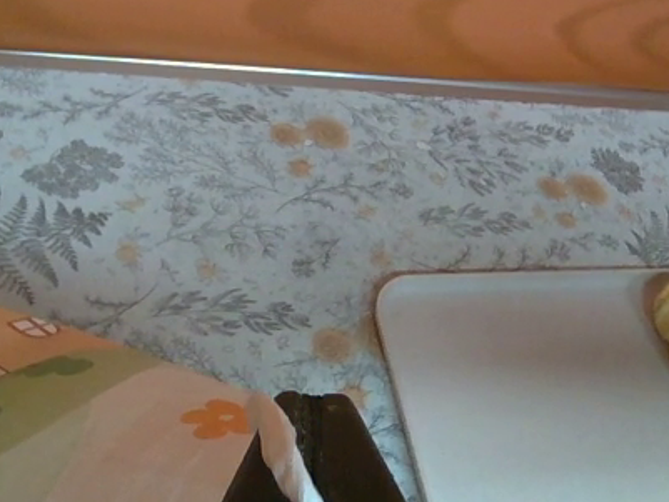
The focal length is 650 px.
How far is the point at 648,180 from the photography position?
67.5cm

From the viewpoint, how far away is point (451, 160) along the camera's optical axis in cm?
60.9

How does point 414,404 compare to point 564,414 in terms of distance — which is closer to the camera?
point 414,404

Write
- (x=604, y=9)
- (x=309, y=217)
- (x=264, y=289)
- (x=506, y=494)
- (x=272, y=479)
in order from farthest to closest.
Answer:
(x=604, y=9)
(x=309, y=217)
(x=264, y=289)
(x=506, y=494)
(x=272, y=479)

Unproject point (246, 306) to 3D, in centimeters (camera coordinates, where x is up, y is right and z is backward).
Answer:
(-3.8, -6.3, -46.1)

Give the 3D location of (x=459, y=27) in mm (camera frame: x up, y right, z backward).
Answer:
(229, 128, -659)

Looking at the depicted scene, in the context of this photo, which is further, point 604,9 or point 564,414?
point 604,9

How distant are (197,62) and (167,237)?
0.729 feet

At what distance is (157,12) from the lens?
56.3 centimetres

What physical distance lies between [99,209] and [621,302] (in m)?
0.429

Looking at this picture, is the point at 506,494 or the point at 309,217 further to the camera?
the point at 309,217

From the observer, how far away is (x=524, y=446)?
1.504 feet

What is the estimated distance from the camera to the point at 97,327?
1.378 ft

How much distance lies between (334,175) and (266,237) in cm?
9.4

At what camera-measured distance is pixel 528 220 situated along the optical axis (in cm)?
59.1

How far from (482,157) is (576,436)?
26.6 centimetres

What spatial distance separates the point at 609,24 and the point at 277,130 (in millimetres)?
399

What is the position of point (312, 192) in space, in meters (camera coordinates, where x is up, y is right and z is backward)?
(0.049, -0.018, -0.538)

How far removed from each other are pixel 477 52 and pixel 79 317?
492 millimetres

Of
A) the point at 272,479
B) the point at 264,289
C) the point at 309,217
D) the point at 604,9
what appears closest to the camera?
the point at 272,479

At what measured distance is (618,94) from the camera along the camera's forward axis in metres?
0.767

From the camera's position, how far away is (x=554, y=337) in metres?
0.520

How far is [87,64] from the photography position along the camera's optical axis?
0.554 metres
